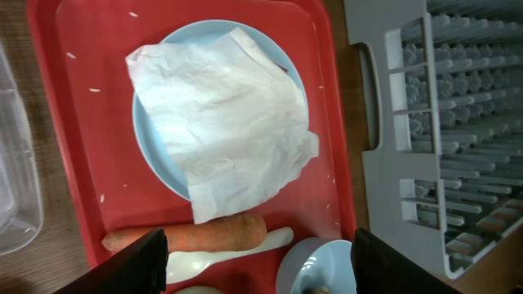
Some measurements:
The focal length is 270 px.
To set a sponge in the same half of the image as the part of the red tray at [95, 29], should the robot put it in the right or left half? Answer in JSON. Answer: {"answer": "left"}
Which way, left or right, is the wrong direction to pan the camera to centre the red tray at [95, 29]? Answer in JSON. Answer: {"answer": "right"}
